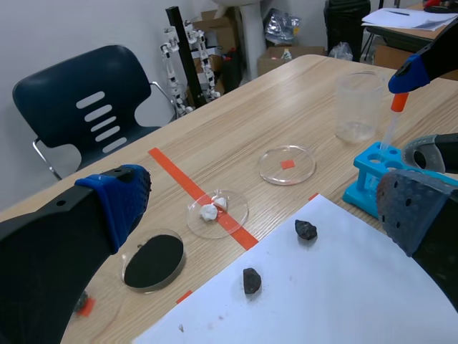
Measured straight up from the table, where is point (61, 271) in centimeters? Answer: 24.8
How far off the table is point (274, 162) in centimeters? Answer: 0.0
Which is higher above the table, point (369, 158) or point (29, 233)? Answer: point (29, 233)
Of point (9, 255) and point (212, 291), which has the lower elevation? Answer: point (212, 291)
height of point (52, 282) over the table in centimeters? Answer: 24.8
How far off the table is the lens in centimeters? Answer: 30.5
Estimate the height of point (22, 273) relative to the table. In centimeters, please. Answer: 25.8
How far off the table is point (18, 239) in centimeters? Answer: 26.4
